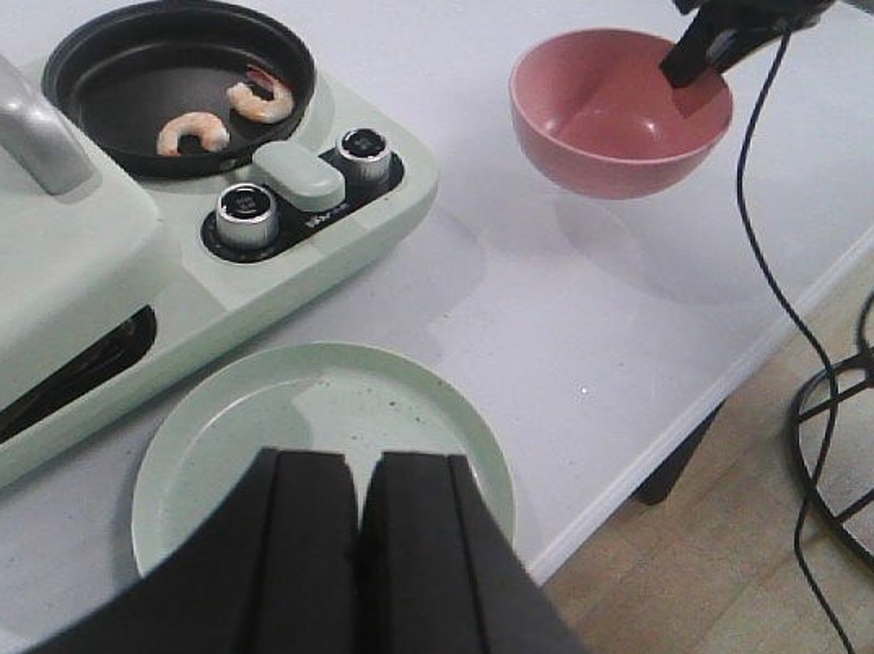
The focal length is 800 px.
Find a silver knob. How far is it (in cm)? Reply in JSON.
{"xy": [244, 210], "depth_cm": 42.6}
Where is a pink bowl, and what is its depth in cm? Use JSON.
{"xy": [603, 124], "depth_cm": 56.7}
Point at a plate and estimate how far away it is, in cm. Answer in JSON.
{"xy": [353, 401], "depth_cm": 44.0}
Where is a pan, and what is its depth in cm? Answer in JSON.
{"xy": [152, 62], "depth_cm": 55.2}
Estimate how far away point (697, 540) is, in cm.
129.7
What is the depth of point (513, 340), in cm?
47.9
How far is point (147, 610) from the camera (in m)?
0.075
